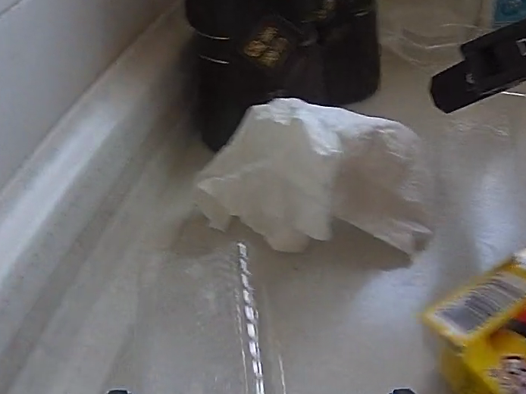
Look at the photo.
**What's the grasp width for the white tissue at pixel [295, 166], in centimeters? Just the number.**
4.7

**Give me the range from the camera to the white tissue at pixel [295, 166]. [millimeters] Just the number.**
184

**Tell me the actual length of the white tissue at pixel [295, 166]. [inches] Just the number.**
3.6

